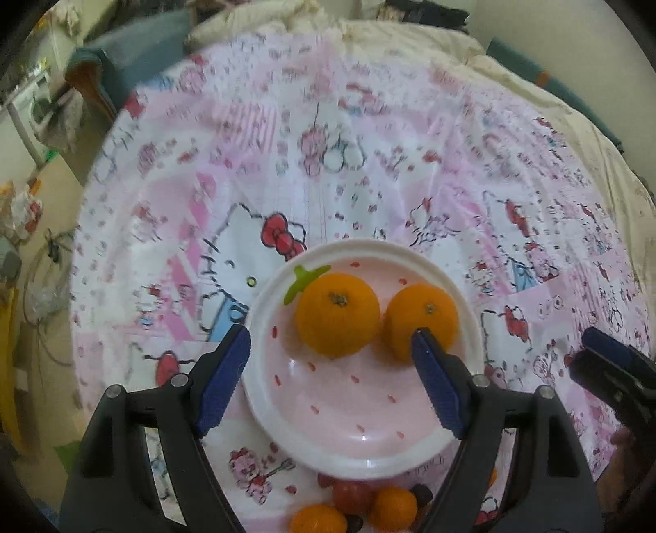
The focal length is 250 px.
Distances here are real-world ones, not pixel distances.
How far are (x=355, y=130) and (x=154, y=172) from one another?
246mm

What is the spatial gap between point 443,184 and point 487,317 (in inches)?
7.00

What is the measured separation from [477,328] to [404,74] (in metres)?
0.567

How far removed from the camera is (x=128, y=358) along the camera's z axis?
0.146 m

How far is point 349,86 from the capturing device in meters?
0.385

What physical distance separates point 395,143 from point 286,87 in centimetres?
20.3

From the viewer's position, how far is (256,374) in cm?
16.3

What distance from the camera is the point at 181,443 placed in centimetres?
4.5

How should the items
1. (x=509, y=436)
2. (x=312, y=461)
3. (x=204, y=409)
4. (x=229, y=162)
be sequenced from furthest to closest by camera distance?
(x=229, y=162)
(x=509, y=436)
(x=312, y=461)
(x=204, y=409)

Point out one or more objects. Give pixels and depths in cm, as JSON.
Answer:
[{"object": "tablecloth", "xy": [287, 164], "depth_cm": 27.4}, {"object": "pink plate", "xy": [361, 414], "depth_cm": 17.5}, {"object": "larger orange", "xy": [336, 313], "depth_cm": 16.3}]

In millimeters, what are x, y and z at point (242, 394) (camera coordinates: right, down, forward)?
(-65, 98, 162)

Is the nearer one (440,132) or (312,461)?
(312,461)

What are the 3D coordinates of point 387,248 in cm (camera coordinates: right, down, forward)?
(5.2, -1.3, 22.4)

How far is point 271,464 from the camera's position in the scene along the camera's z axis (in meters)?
0.143

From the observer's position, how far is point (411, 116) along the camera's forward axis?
0.342m

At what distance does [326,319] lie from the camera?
0.539ft

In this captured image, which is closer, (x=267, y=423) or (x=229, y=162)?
(x=267, y=423)

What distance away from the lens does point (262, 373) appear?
16.7 cm
